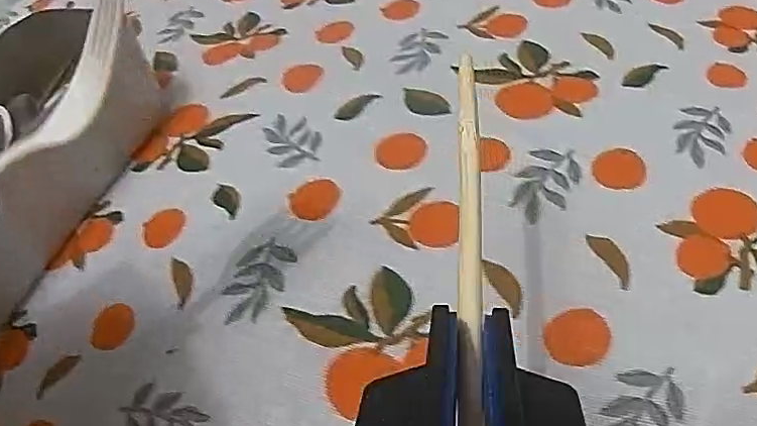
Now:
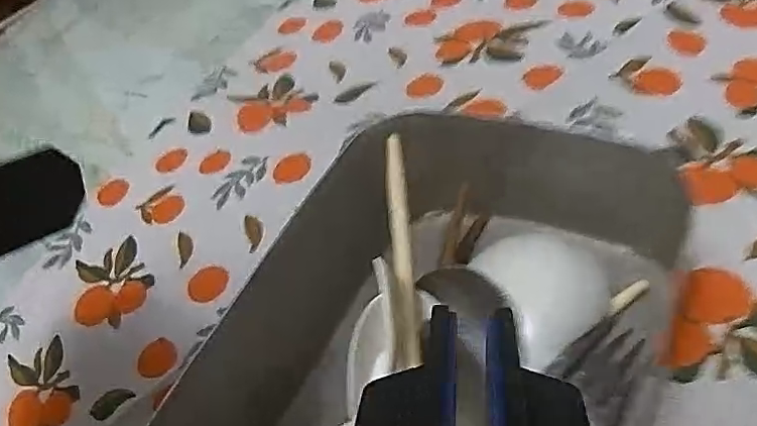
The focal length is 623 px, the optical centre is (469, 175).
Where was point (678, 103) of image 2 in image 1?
[246, 4]
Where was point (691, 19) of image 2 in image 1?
out of view
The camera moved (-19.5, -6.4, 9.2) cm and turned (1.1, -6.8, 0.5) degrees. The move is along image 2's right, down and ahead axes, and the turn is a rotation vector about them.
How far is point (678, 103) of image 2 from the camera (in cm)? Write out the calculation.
Match in image 1: (246, 4)
Lens distortion: too large to triangulate
Estimated depth ~ 28.3 cm
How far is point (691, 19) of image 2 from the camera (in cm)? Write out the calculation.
Match in image 1: out of view, so can't triangulate
Estimated depth ~ 32.7 cm
